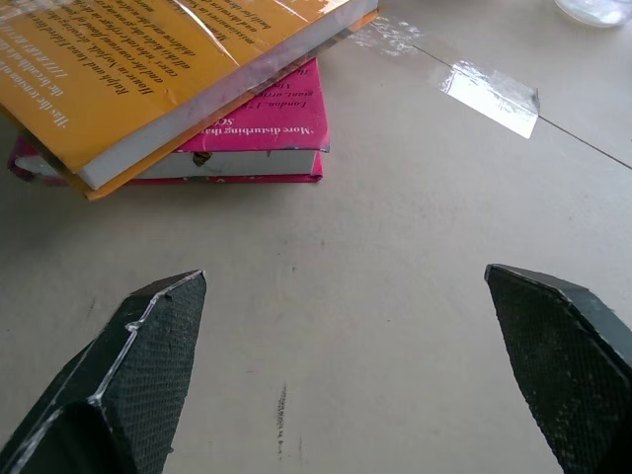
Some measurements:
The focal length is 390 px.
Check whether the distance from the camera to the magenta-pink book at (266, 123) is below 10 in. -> yes
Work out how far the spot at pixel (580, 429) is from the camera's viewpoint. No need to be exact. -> 7 cm
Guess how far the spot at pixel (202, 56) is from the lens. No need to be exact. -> 18 cm
